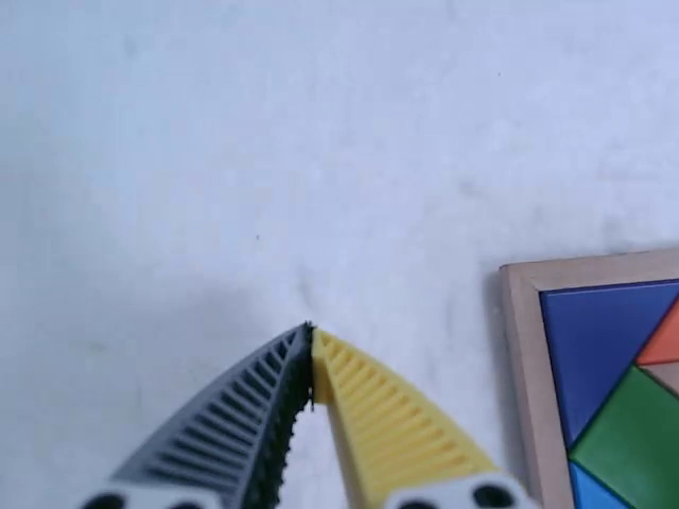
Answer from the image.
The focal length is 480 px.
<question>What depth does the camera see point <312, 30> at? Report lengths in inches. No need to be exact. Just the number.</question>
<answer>7</answer>
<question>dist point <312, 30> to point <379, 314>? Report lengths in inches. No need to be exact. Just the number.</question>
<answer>4</answer>
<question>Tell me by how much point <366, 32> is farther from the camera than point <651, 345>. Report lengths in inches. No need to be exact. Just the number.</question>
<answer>1</answer>
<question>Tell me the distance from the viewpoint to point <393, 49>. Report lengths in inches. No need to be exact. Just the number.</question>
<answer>7</answer>
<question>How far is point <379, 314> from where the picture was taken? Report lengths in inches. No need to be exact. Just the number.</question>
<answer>6</answer>
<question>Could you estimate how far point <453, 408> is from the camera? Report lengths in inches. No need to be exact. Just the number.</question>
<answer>6</answer>
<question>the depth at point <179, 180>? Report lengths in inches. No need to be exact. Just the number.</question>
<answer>7</answer>
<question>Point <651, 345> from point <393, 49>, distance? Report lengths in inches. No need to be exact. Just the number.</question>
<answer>5</answer>
